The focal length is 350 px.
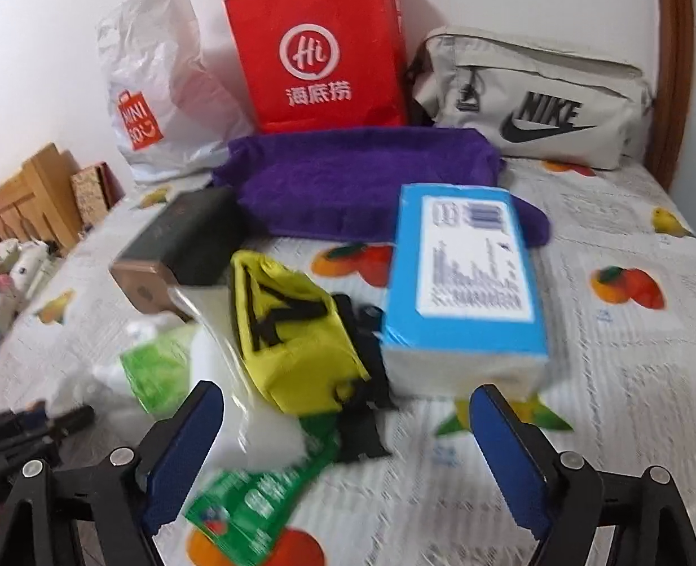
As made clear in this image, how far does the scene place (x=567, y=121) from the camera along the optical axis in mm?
355

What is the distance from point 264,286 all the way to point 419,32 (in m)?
0.50

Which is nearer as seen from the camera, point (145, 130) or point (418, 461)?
point (418, 461)

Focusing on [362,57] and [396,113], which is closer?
[362,57]

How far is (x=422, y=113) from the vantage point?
484 mm

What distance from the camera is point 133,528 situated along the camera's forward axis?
0.143ft

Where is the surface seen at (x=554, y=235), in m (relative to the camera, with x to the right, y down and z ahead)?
(0.201, -0.047, 0.295)

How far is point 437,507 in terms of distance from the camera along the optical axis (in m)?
0.15

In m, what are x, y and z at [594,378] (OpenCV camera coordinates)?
(0.166, 0.063, 0.184)

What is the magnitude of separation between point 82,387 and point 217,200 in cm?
21.7

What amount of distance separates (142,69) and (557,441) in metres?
0.62

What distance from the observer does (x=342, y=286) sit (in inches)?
11.17

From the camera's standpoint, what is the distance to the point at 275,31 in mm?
384

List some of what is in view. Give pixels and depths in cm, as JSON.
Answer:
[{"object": "green foil packet", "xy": [249, 507], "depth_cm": 15.9}, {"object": "yellow pouch", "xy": [294, 325], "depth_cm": 19.1}]

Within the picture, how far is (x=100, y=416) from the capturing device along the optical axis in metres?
0.21

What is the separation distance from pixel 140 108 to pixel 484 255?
509mm

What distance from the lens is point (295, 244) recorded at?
0.33m
